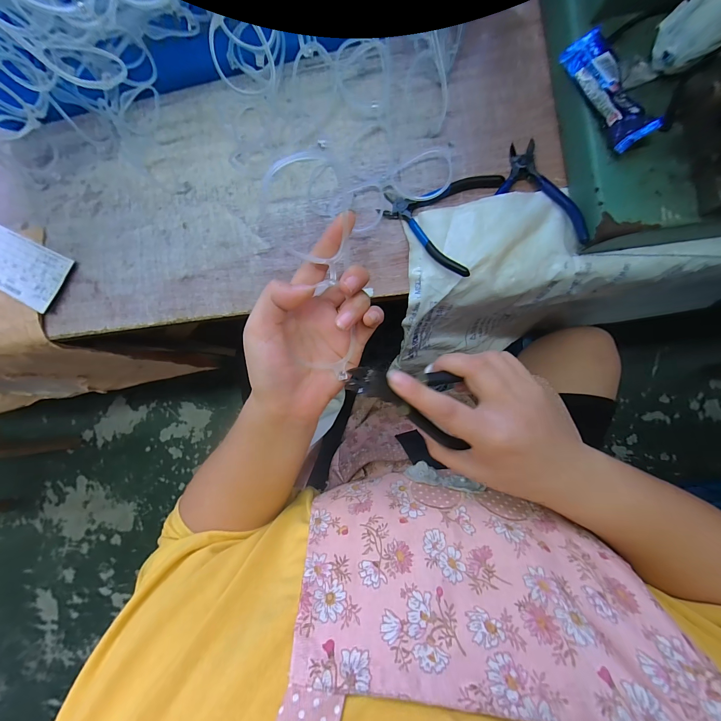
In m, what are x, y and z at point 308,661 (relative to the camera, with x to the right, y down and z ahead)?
(-0.027, 0.153, 0.157)

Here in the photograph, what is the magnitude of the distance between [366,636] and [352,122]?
1.503ft

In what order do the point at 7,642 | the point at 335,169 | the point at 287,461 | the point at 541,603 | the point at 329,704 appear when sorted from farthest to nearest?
the point at 7,642 → the point at 335,169 → the point at 287,461 → the point at 541,603 → the point at 329,704

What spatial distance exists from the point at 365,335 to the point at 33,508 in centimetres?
169.5

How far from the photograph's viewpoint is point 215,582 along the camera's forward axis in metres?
0.21

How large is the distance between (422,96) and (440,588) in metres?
0.45

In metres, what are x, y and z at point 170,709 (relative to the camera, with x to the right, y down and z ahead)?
(-0.090, 0.166, 0.146)

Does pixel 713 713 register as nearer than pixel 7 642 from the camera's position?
Yes

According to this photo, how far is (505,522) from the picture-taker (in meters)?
0.23

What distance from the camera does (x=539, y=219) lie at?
30.3 cm

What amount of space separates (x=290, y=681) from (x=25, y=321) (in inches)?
19.15

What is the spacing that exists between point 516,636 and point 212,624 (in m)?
0.18

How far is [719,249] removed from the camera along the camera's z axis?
29.2cm

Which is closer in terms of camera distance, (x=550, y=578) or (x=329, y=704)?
(x=329, y=704)

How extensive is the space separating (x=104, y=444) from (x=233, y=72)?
1339mm

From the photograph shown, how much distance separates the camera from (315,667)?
0.15 metres

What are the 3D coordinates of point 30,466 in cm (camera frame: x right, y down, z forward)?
(-127.7, 40.9, 119.0)

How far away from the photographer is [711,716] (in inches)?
5.72

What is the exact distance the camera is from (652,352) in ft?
3.11

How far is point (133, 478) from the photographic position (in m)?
1.14

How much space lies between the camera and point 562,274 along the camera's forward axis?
309 mm

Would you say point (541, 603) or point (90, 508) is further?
point (90, 508)

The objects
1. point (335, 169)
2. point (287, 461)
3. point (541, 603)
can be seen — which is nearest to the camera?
point (541, 603)
